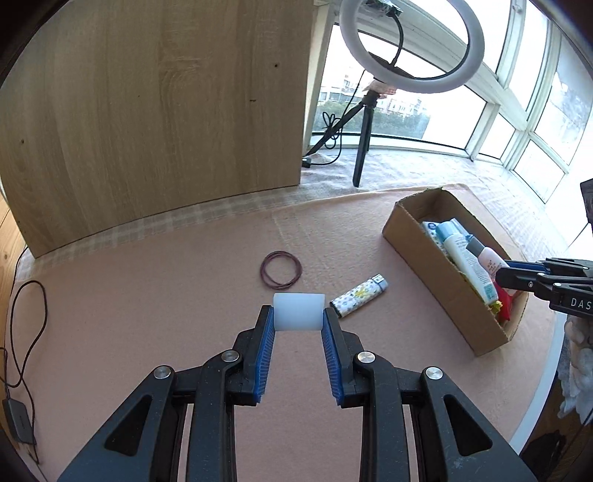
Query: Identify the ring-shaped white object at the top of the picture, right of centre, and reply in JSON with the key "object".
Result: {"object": "ring light"}
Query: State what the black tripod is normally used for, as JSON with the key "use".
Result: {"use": "holding a light or camera steady"}
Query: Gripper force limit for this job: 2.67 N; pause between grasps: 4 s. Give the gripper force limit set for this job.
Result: 2.67 N
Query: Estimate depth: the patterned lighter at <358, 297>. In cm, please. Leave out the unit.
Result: 25.3
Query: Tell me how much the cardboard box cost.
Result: Can't tell from the photo.
